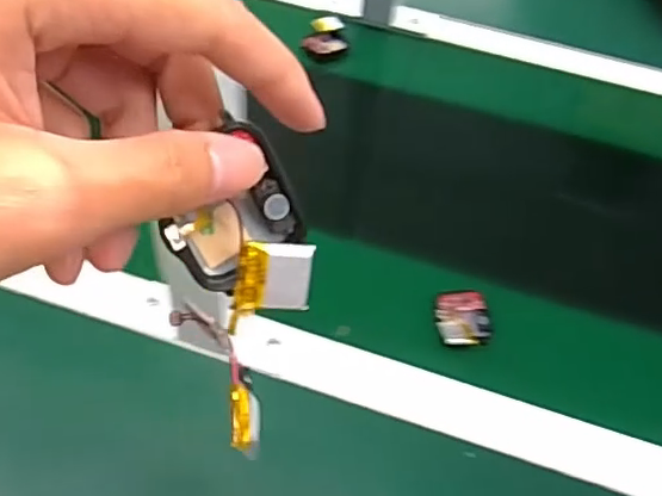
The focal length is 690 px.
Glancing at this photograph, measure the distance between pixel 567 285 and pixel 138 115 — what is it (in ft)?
3.856

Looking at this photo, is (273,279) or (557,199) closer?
(273,279)

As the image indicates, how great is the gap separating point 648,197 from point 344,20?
62.3cm

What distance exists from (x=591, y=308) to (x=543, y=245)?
0.140 metres

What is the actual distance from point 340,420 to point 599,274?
29.13 inches

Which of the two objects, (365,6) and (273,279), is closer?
(273,279)

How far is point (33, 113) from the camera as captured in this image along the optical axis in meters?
0.151

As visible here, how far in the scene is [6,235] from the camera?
0.137 m

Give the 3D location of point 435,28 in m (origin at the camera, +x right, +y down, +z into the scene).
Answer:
(0.112, -0.235, 0.740)

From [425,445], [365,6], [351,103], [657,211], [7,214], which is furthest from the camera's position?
[657,211]

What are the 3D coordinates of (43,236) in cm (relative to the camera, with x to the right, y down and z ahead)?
(-5.9, -0.2, 14.1)

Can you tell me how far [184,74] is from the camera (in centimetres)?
19.5

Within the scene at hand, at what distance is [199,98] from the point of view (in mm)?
199

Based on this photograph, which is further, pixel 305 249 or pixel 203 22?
pixel 305 249

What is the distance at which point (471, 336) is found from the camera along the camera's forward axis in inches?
19.28

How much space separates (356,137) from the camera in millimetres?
882

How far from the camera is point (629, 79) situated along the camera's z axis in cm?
74.3

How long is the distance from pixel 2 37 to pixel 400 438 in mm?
533

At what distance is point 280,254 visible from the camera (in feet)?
0.661

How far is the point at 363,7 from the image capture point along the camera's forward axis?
73.3 cm

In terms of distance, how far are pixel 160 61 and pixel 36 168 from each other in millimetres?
63

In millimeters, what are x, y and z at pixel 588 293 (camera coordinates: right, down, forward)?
(458, 82, 1232)

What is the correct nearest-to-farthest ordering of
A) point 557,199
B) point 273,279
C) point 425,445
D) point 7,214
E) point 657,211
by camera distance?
point 7,214
point 273,279
point 425,445
point 657,211
point 557,199
